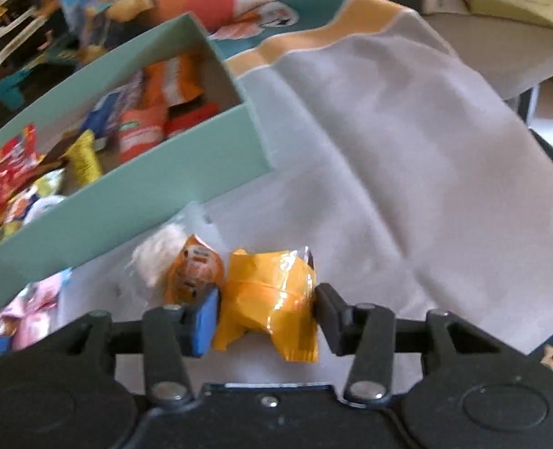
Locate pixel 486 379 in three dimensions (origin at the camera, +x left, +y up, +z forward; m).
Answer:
(-0.042, -0.031, 0.053)

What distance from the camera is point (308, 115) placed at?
25.0 centimetres

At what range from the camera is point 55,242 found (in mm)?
202

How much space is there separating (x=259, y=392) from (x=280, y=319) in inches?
2.65

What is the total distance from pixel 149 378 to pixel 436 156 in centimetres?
20.9

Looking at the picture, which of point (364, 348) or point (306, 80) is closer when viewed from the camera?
point (364, 348)

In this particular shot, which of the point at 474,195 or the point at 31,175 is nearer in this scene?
the point at 474,195

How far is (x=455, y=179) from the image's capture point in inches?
7.51

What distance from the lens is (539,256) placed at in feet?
0.493

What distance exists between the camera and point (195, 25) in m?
0.304

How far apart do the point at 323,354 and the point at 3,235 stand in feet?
0.844

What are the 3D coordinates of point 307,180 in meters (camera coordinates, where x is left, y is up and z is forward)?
(-0.020, 0.028, 0.217)

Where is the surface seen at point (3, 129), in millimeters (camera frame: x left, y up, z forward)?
(353, 119, 319)

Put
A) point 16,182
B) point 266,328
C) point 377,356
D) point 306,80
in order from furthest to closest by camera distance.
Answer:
point 16,182
point 306,80
point 266,328
point 377,356

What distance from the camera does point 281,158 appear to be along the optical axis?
23.2 centimetres

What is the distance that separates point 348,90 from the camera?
0.254 m

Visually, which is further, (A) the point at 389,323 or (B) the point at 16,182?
(B) the point at 16,182

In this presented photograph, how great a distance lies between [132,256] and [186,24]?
0.279 m

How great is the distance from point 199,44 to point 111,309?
302mm

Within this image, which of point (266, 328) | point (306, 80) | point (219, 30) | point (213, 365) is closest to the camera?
point (266, 328)

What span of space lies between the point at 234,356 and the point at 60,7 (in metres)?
0.695

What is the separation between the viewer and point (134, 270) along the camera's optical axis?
0.646ft

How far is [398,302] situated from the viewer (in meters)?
0.161
